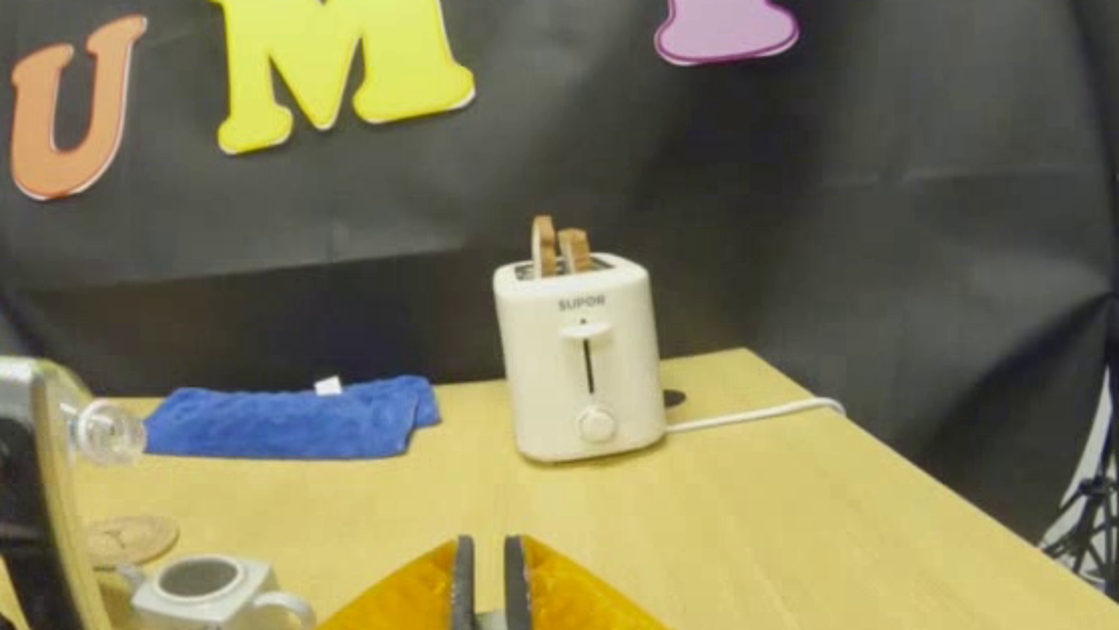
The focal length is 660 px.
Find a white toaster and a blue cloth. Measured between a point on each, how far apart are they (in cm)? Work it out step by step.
White toaster: at (578, 316), depth ≈ 49.3 cm
Blue cloth: at (213, 426), depth ≈ 66.5 cm
Difference across the image ≈ 39.1 cm
Depth difference = 66.5 − 49.3 = 17.2 cm
Total distance = √(difference across the image² + depth difference²) = √(39.1² + 17.2²) = 42.7 cm
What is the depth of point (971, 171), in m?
0.564
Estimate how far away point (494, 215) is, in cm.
74.2
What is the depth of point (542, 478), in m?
0.497
